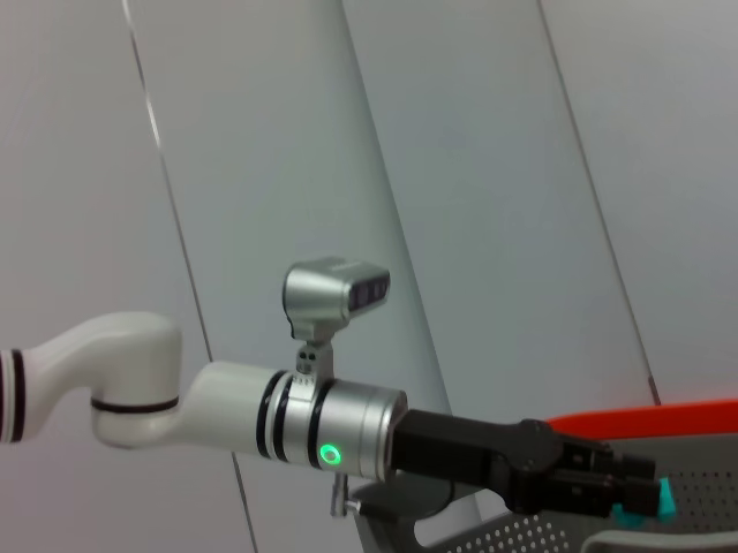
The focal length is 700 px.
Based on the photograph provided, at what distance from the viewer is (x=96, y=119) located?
865 mm

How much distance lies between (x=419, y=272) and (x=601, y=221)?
31.9 cm

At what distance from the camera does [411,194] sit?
34.11 inches

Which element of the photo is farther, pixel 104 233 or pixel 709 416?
pixel 104 233

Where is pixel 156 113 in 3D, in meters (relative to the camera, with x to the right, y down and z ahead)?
(-0.279, -0.209, 0.890)

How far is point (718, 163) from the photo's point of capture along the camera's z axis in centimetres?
50.3

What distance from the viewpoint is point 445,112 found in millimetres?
770

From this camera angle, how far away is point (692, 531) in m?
0.556

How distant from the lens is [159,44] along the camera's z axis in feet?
2.953

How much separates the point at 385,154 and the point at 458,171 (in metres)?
0.153

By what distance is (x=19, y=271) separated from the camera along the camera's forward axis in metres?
0.812

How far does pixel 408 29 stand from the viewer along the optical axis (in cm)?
79.5

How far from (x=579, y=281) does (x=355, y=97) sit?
1.499 ft

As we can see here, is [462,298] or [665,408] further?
[462,298]

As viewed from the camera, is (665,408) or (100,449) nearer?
(665,408)

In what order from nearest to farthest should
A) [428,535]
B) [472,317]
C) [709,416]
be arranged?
[709,416] → [472,317] → [428,535]

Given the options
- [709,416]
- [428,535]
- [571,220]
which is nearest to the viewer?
[709,416]

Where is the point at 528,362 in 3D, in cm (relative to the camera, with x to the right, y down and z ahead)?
(15.9, 8.8, 73.1)

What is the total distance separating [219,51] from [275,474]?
55.2cm

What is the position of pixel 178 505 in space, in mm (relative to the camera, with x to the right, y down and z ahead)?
(-238, 272, 844)

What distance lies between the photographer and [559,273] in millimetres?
665

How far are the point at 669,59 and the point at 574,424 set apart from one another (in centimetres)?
32.2

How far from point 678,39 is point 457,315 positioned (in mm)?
409
